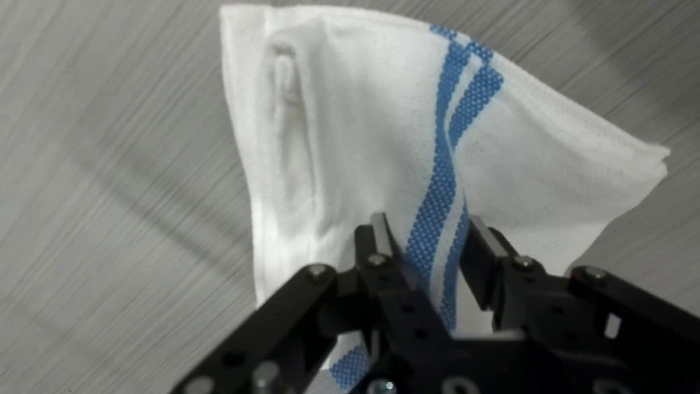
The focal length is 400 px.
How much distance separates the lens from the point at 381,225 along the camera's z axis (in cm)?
15.1

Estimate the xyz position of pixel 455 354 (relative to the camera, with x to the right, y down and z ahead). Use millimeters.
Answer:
(21, 31, 80)

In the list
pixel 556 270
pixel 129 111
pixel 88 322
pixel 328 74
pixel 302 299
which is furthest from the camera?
pixel 88 322

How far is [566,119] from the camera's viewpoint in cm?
14.8

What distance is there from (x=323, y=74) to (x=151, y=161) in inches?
3.34

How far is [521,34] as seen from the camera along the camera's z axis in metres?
0.145

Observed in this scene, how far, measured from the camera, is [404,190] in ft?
0.468

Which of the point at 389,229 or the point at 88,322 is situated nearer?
the point at 389,229

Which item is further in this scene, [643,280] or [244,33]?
[643,280]

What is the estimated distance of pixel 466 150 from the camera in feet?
0.499

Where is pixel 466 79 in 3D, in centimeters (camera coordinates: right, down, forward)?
(3.9, -4.0, 13.6)

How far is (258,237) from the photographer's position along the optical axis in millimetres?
169

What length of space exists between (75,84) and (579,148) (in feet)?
0.633

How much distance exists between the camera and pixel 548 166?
0.504ft

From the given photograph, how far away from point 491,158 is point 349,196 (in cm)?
5.6

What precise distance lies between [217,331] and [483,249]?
0.147 meters

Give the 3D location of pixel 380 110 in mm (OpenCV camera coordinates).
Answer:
(10, -30, 137)

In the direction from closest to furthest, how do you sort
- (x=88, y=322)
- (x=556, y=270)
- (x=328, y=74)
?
(x=328, y=74), (x=556, y=270), (x=88, y=322)

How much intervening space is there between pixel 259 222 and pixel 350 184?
0.139 feet

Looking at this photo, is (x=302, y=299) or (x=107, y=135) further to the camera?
(x=107, y=135)

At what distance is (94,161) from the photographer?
6.65 inches

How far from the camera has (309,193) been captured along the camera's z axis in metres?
0.162
